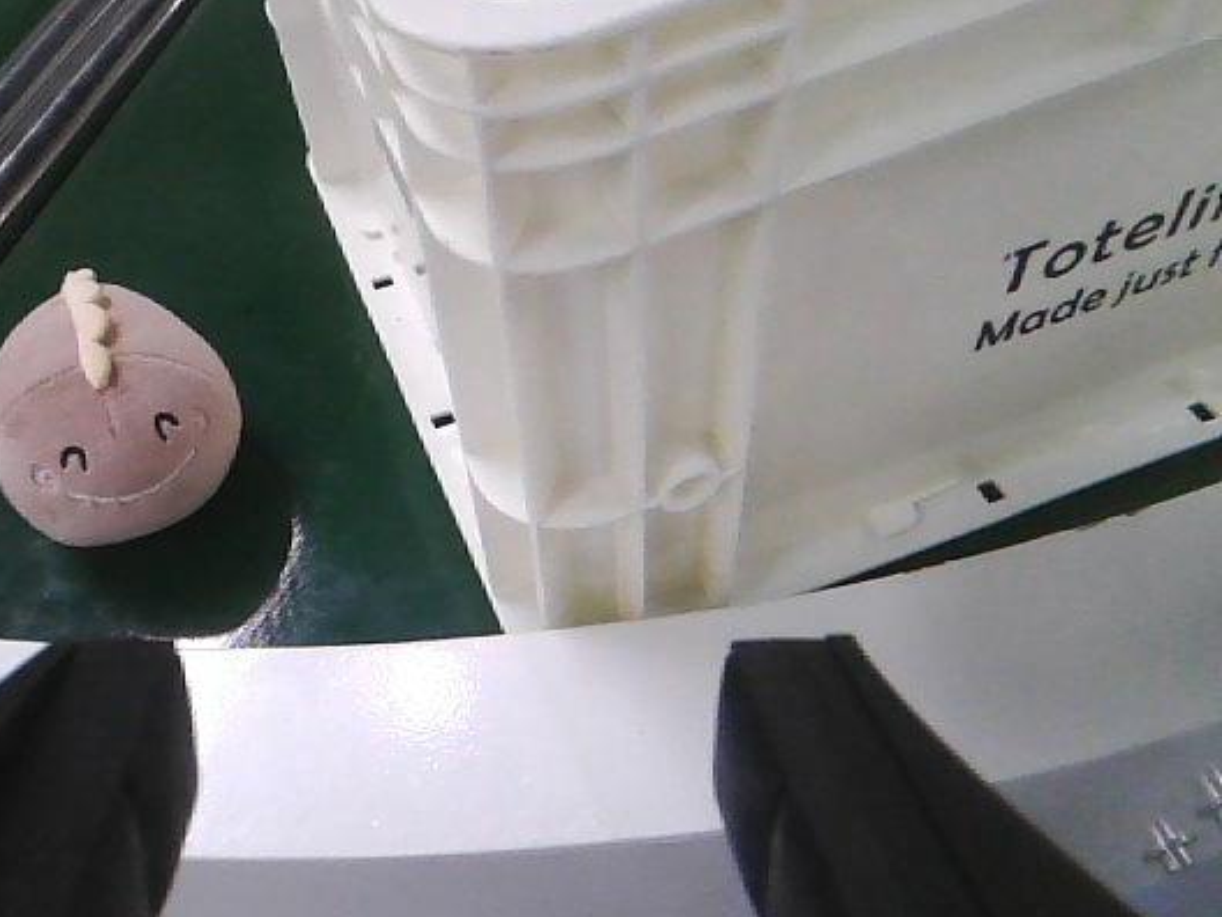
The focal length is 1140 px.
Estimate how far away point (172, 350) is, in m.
0.375
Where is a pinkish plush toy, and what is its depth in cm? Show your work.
Pixel: (107, 424)
Edges: (13, 329), (194, 511)
Span in pixels = √((194 − 13)² + (511 − 329)²) = 257 px
Real span ≈ 8.5 cm
Distance from the camera = focal length × real span ÷ span in pixels = 1140 × 8.5 ÷ 257 = 37.7 cm
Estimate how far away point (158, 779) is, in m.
0.099
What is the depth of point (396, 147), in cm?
24.5
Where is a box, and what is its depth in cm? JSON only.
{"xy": [713, 223], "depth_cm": 22.8}
